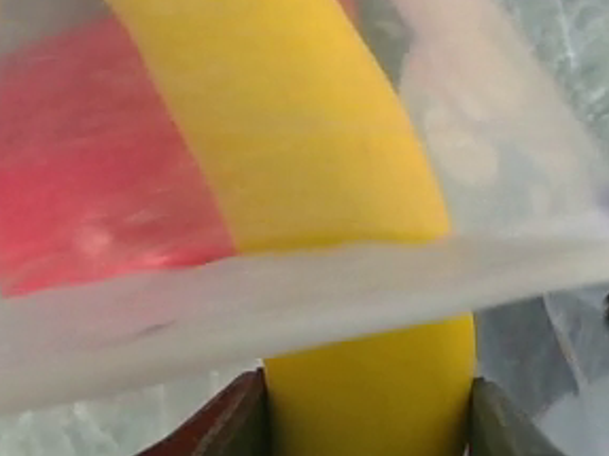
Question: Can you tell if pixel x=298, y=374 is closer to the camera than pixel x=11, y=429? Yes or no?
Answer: Yes

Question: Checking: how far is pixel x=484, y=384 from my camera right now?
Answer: 132 mm

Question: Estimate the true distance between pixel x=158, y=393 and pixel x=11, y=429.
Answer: 60 mm

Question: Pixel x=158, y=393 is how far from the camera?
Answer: 367 mm

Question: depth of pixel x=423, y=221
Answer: 109 mm

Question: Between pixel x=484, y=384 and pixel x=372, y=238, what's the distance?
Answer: 39 mm

